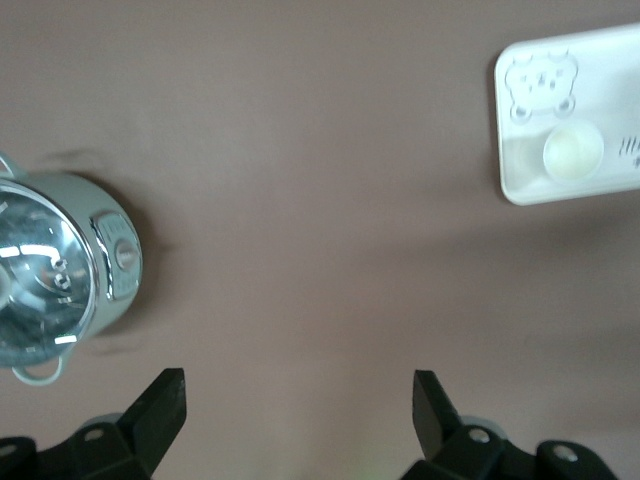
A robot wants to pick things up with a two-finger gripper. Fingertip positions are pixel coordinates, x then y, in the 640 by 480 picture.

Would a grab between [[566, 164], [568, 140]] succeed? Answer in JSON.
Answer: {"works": false, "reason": "too_narrow"}

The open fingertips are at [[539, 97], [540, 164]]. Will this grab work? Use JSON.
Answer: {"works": false, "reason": "finger_hits_object"}

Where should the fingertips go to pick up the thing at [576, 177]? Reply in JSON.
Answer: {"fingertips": [[559, 187], [563, 118]]}

